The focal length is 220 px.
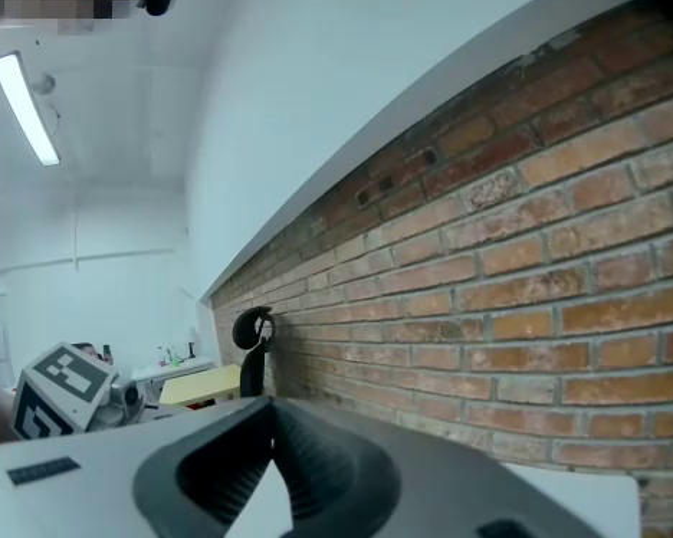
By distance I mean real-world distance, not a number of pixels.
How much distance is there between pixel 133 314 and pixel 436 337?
2.52m

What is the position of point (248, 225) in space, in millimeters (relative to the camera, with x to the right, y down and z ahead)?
(-333, -176, 788)

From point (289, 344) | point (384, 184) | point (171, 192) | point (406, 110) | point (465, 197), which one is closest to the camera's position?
point (406, 110)

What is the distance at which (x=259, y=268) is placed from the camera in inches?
41.05

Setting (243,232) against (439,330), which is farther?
(243,232)

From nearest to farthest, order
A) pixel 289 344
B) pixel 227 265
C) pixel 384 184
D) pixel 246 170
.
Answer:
pixel 384 184 → pixel 246 170 → pixel 289 344 → pixel 227 265

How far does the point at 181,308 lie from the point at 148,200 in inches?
55.00

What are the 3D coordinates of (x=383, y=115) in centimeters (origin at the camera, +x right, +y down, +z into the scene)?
(9.1, -26.7, 35.6)

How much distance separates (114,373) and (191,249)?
7.779ft

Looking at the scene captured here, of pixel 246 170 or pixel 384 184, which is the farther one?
pixel 246 170

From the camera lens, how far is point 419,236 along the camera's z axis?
462 mm

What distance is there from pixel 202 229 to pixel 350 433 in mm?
1786

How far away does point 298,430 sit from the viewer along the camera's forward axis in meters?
0.08

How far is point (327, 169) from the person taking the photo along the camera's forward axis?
48.4 centimetres

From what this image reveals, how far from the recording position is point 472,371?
0.38 m

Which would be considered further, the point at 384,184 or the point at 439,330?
the point at 384,184

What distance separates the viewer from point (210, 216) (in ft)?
4.10

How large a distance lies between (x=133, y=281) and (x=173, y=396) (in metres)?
1.56

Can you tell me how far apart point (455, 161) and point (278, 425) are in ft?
1.58

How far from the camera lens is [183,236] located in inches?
83.83

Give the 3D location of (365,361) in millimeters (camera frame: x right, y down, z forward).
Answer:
(87, 250, 571)

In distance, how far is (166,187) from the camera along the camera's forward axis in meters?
2.13

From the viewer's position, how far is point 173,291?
1.90 meters
